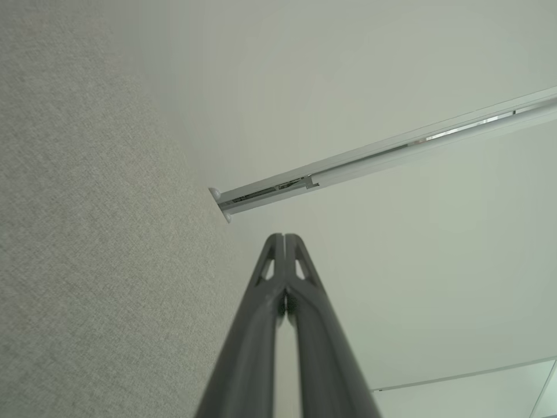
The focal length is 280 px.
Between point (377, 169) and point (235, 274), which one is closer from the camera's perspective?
point (235, 274)

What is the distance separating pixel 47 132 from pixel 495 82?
813mm

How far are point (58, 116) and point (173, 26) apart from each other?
1.639 feet

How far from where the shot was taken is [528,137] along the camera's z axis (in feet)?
2.188

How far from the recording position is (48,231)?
16.7 cm

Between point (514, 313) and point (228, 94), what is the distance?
1.207 metres

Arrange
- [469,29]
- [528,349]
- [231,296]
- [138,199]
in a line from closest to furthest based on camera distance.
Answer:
[138,199], [231,296], [469,29], [528,349]

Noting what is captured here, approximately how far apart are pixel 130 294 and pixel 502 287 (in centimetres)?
112.7

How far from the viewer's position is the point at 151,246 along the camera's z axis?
24.9 cm

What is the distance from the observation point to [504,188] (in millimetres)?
733

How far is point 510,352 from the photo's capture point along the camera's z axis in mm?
1060

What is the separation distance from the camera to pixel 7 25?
0.612 feet

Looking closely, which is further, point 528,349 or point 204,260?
point 528,349

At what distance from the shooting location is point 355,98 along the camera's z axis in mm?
651

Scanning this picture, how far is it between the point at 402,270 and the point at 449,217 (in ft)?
0.716

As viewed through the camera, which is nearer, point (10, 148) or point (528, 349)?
point (10, 148)

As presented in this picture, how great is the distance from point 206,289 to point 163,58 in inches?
21.32

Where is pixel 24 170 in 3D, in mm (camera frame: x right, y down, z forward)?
(-147, -22, 166)

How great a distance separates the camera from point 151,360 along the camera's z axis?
20.5 cm

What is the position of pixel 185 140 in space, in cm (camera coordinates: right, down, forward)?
(-22.4, -16.6, 70.9)

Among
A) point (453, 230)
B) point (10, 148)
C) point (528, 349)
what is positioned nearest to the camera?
point (10, 148)

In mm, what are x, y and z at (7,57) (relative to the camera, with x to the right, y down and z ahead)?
(-170, -95, 178)

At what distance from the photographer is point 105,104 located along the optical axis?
10.20 inches
